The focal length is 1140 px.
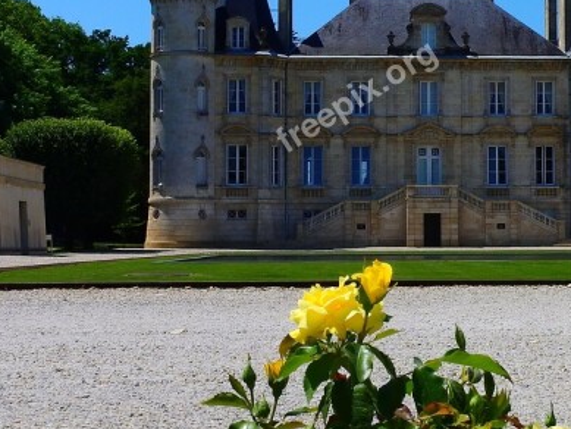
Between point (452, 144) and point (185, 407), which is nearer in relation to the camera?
point (185, 407)

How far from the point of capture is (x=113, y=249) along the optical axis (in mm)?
46751

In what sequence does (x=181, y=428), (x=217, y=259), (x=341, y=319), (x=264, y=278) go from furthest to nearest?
(x=217, y=259)
(x=264, y=278)
(x=181, y=428)
(x=341, y=319)

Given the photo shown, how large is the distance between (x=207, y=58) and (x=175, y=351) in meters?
38.1

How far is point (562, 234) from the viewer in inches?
1814

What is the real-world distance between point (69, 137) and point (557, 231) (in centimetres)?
2015

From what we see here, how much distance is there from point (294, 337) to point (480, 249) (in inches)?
1575

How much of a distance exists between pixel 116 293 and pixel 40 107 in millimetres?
37432

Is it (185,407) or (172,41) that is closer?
(185,407)

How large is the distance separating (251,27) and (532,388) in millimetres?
42410

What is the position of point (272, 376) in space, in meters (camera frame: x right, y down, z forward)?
(-0.03, 0.33, 2.39)

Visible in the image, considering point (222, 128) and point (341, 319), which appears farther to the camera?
point (222, 128)

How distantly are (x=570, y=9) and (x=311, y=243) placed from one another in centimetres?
1561

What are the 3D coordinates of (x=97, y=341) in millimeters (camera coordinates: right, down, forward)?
(-1733, 1172, 10890)

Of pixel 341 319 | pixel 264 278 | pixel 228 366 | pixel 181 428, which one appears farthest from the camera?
pixel 264 278

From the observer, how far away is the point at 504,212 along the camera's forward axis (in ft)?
151

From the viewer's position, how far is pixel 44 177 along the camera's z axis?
47045 mm

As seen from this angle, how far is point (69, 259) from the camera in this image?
101ft

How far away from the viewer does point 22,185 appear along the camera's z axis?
3928 cm

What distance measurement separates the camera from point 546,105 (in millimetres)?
47999

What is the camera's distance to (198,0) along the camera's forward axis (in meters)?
46.7

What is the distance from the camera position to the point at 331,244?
4601 centimetres

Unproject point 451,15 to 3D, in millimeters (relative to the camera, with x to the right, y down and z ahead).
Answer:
(7329, -8817, 49648)
